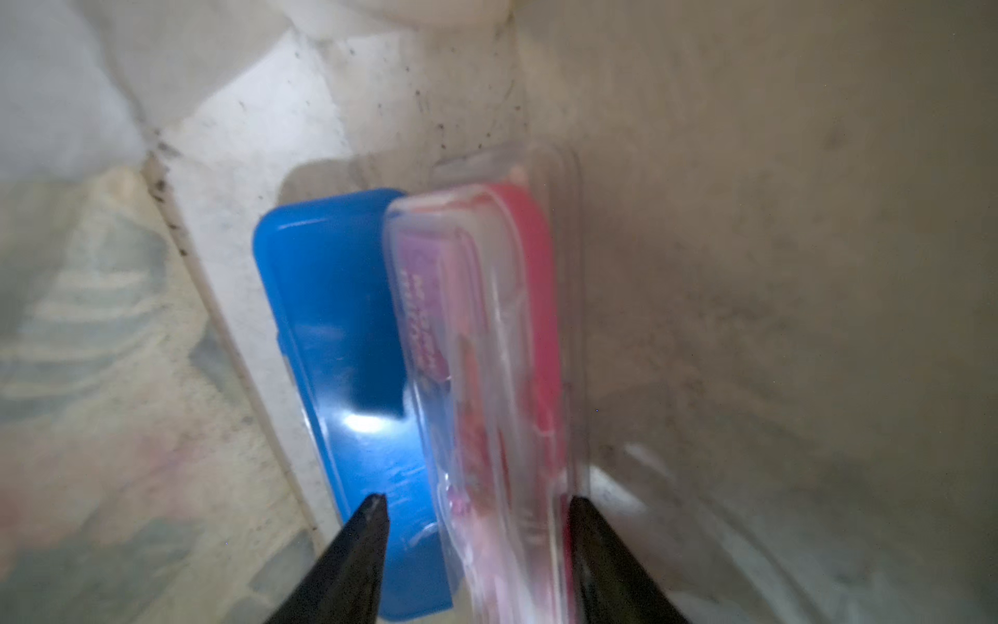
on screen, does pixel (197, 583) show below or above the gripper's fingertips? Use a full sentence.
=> In the photo, pixel (197, 583) is below the gripper's fingertips.
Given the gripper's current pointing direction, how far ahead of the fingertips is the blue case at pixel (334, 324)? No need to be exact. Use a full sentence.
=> In the gripper's forward direction, the gap from the tips to the blue case at pixel (334, 324) measures 23 mm.
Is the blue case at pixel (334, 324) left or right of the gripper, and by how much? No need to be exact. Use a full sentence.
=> Relative to the jaws, the side-to-side position of the blue case at pixel (334, 324) is 43 mm left.
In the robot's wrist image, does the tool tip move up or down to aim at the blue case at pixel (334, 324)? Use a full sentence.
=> In image space, the end effector points at the blue case at pixel (334, 324) after moving up.
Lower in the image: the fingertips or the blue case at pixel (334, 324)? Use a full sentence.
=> The fingertips are lower in the image.
